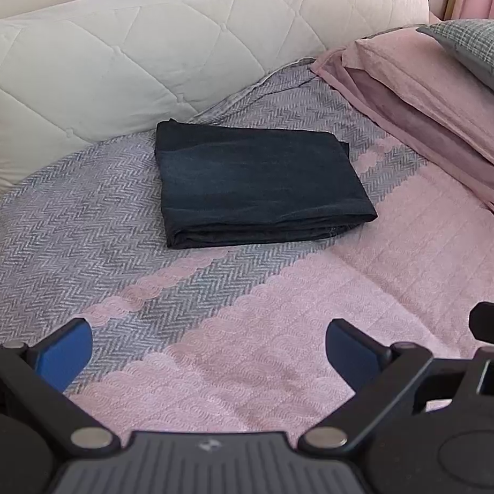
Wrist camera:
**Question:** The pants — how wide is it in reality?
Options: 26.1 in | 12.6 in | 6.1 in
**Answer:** 12.6 in

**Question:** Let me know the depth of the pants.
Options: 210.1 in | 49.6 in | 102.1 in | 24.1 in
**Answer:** 24.1 in

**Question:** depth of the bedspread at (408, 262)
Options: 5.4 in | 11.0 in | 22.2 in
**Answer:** 22.2 in

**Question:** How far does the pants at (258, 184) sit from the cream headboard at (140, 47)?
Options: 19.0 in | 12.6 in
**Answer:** 12.6 in

